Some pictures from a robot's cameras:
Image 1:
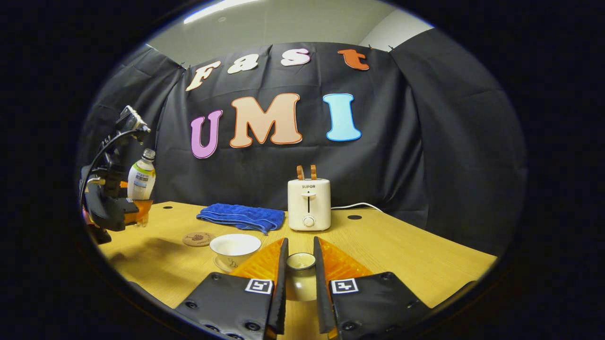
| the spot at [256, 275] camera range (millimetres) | 71 |
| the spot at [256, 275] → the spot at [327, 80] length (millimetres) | 1006 |
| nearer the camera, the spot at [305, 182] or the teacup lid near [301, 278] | teacup lid near [301, 278] |
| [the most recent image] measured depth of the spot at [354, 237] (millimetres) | 371 |
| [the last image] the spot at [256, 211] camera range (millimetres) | 565 |
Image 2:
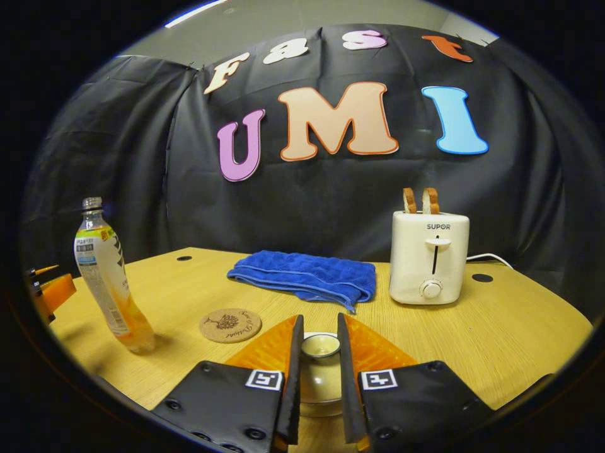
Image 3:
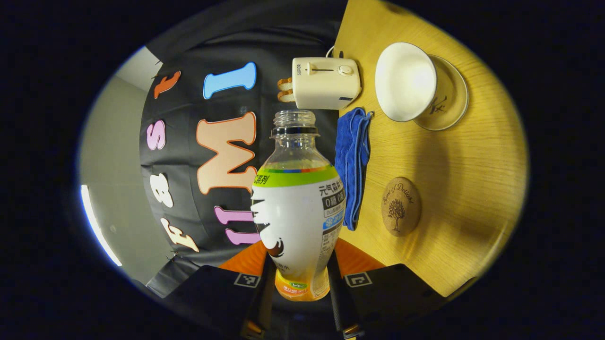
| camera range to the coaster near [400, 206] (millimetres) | 166 |
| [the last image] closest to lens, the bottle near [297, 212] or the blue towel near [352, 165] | bottle |
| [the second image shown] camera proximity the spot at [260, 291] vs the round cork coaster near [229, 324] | round cork coaster near [229, 324] |
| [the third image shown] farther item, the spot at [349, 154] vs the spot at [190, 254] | spot at [190, 254] |
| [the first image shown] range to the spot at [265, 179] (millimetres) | 764 |
